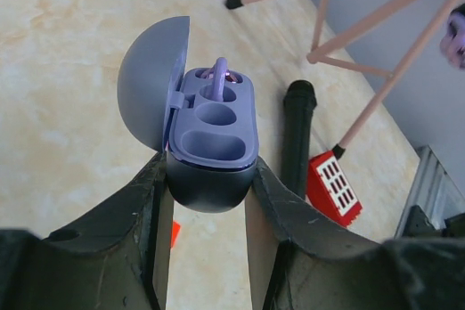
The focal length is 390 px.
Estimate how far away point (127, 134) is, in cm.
40.8
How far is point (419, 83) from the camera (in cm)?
82.3
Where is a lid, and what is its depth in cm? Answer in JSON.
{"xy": [152, 68], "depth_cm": 11.8}
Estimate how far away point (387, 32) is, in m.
0.813
